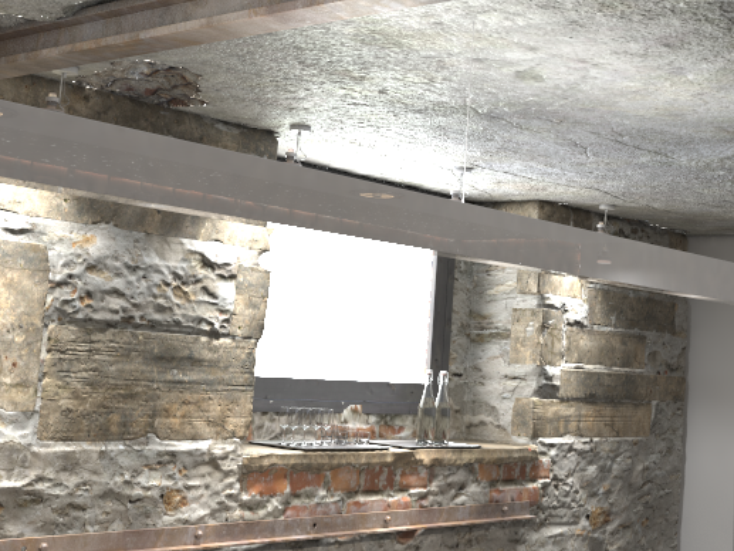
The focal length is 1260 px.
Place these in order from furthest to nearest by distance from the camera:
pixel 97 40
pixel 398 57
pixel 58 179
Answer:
pixel 398 57 → pixel 97 40 → pixel 58 179

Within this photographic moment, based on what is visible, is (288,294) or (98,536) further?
(288,294)

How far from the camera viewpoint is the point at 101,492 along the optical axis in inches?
151

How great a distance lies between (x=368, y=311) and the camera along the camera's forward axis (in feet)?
17.3

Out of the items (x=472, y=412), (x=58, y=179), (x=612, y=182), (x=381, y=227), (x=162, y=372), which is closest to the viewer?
(x=58, y=179)

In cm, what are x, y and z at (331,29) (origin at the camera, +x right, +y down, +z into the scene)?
(-8, -57, 290)

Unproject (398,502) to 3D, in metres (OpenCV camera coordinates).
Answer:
(0.12, 0.85, 4.80)

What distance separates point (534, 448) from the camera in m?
5.46

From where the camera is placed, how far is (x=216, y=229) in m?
4.16

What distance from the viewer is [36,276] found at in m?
3.67

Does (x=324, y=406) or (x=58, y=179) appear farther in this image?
(x=324, y=406)

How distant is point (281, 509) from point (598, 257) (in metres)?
1.77

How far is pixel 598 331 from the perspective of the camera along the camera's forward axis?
5848 millimetres

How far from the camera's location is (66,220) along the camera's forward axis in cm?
374

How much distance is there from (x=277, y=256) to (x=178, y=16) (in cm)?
220

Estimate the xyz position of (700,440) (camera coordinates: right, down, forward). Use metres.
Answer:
(1.70, 0.84, 6.40)

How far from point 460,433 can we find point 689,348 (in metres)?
1.52

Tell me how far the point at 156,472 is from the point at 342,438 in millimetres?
923

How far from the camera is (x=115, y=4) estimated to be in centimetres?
285

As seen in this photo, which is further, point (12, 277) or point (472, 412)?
point (472, 412)

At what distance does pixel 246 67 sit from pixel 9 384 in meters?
1.12

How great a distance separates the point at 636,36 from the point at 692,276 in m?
0.88

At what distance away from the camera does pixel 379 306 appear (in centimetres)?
532
